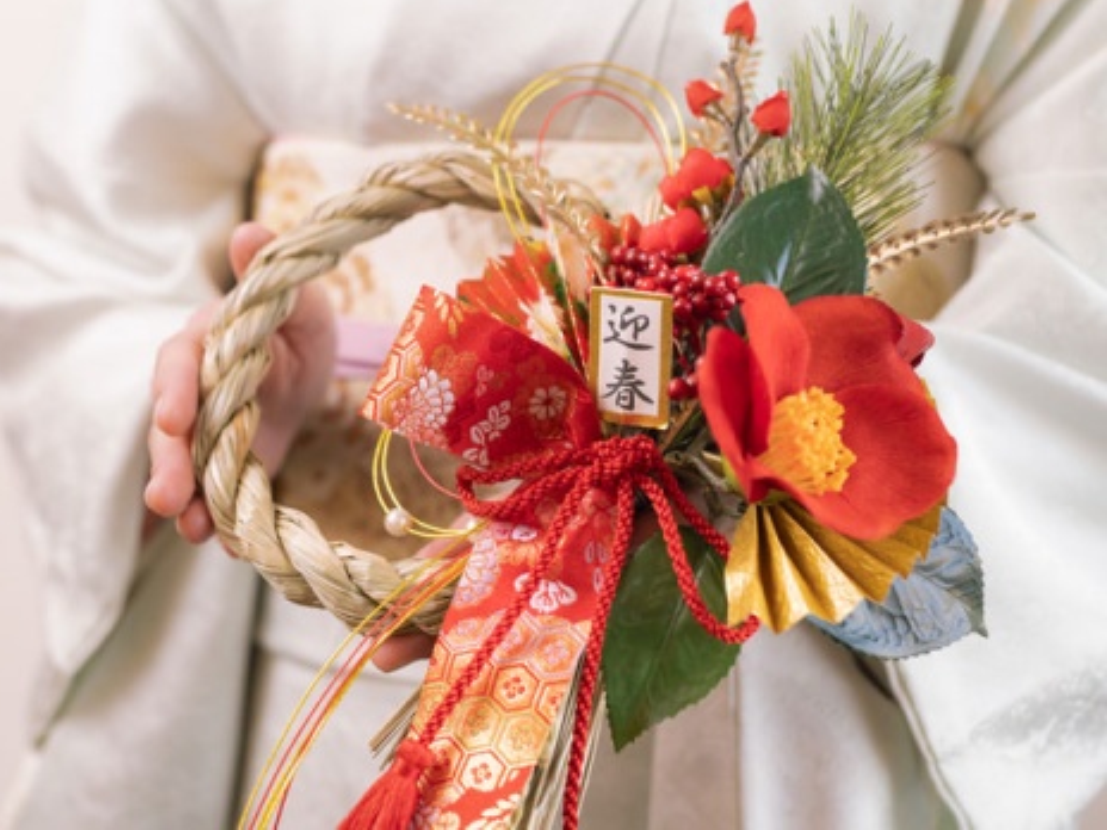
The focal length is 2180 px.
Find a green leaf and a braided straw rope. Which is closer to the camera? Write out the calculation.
Green leaf: pixel (662, 640), depth ≈ 84.7 cm
Braided straw rope: pixel (251, 358), depth ≈ 97.9 cm
Depths: 84.7 < 97.9
Answer: green leaf
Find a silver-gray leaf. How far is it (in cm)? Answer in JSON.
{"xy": [922, 602], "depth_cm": 84.6}
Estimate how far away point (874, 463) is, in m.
0.79
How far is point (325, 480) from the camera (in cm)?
118.9
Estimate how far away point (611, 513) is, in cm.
85.7
